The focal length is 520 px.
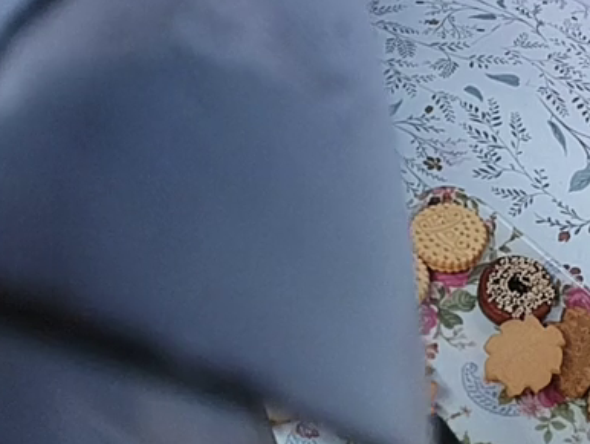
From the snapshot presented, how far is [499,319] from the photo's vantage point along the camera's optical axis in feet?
0.870

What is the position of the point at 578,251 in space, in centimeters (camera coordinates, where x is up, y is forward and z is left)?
(-2.2, 30.0, -18.1)

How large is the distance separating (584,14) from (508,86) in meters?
0.197

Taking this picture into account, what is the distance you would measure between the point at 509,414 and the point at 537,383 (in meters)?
0.023

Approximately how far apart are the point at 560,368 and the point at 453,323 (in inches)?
2.64

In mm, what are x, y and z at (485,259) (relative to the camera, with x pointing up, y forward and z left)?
(-24, 301, -115)

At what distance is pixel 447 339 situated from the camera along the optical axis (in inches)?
10.73

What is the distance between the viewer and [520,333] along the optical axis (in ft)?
0.823

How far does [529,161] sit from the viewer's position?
1.167 ft

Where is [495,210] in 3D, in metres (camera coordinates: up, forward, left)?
(0.006, 0.331, -0.134)

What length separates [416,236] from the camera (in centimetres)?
30.7

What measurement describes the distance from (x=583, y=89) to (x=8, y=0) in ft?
1.794

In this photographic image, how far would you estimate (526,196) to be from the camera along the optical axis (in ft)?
1.097

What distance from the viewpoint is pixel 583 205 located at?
322 mm

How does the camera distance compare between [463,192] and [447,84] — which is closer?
[463,192]

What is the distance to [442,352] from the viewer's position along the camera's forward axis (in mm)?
267

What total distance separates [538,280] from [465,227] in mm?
58

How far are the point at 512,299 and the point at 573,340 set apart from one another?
1.64 inches

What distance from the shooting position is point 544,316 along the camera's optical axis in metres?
0.261
